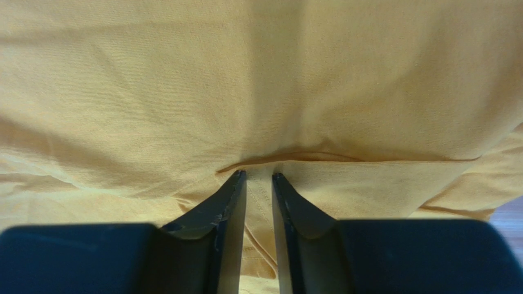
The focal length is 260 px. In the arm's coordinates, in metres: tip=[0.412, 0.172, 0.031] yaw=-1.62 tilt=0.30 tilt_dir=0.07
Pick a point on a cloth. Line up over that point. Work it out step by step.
Cloth: pixel (353, 94)
Spot straight below the gripper: (257, 173)
Gap right in the image ≈ 0.046 m
Gap up in the image ≈ 0.047 m
Image right, in the arm's axes = (cos(yaw), sin(yaw)) = (cos(-1.62), sin(-1.62)) = (-0.049, -0.999)
Image up, in the arm's axes = (-sin(yaw), cos(yaw)) = (0.999, -0.049)
Move = gap right * image right + gap up * image up = 0.046 * (-0.049, -0.999) + 0.047 * (0.999, -0.049) = (0.045, -0.048) m
Target = tip + move = (0.412, 0.172) + (0.045, -0.048) = (0.457, 0.124) m
Length of the move = sqrt(0.045^2 + (-0.048)^2) = 0.066 m
Already lined up (within 0.02 m)? 0.066 >= 0.02, so no
